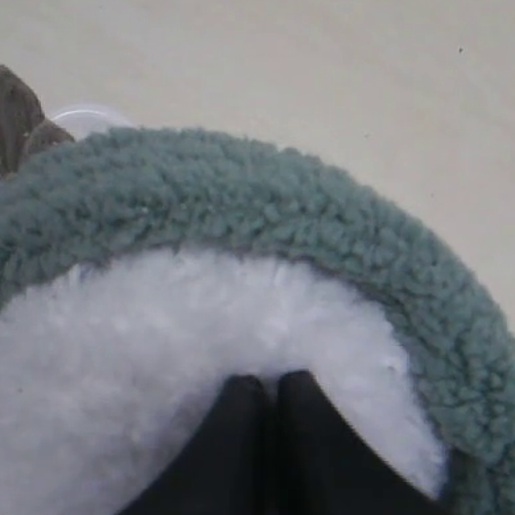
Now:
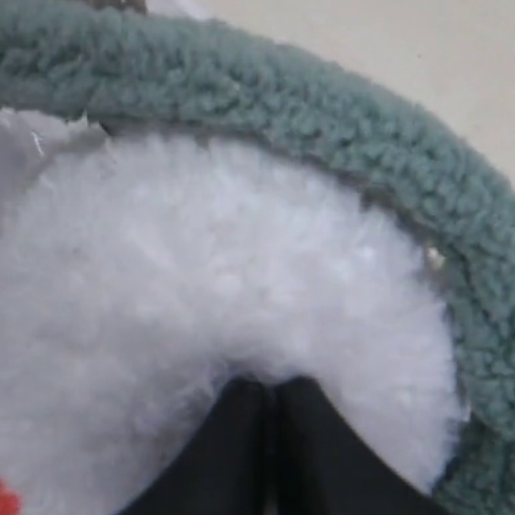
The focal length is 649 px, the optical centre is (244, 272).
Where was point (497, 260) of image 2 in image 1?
[426, 299]
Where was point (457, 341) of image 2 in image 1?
[419, 377]
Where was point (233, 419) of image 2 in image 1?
on the gripper
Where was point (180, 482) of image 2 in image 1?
on the gripper
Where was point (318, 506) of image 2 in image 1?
on the gripper
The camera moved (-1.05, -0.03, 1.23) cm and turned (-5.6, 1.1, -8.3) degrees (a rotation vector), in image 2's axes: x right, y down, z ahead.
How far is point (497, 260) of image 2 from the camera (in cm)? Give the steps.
In image 1: (426, 299)
Lens distortion: small
Without the rotation = (426, 299) rotated by (5.6, -1.1, 8.3) degrees = (411, 261)
Shift in x = 411 - 497 = -86 px
Pixels from centre = 411 - 244 = 167 px
Depth = (focal length × move right - pixels from centre × move ahead) / shift = (649 × (-1.05) - 167 × 1.23) / (-86) = (-681.45 - 205.41) / (-86) = -886.86 / (-86) = 10.3 cm
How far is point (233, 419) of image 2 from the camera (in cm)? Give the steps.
In image 1: it moves with the camera, so can't triangulate
Depth ≈ 9.7 cm
